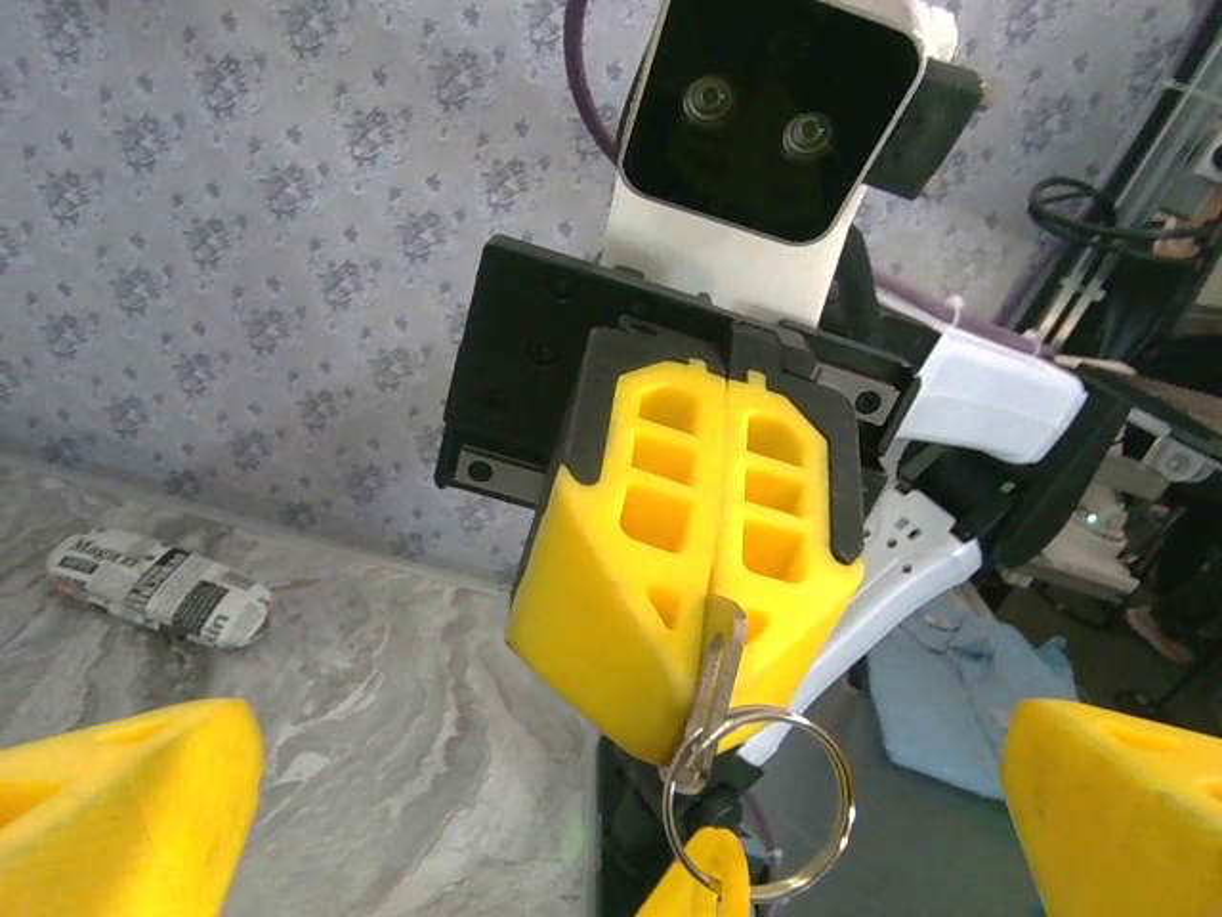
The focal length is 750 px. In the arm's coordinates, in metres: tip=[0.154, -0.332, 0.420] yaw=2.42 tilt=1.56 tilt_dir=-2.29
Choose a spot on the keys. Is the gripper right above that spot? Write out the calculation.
Keys: at (718, 660)
Where the gripper would land: below the image
Offset right in the image ≈ 0.008 m
Offset up in the image ≈ 0.006 m
Image right, in the arm's axes = (cos(yaw), sin(yaw)) = (cos(2.42), sin(2.42)) = (-0.751, 0.661)
Image up, in the arm's axes = (-sin(yaw), cos(yaw)) = (-0.661, -0.751)
Move = offset right · image right + offset up · image up = 0.008 · (-0.751, 0.661) + 0.006 · (-0.661, -0.751) = (-0.010, 0.001) m
New position = tip + move = (0.154, -0.332) + (-0.010, 0.001) = (0.144, -0.331) m
Length of the move = √((-0.010)² + 0.001²) = 0.010 m
Lined up (within 0.02 m)? 0.010 < 0.02, so yes
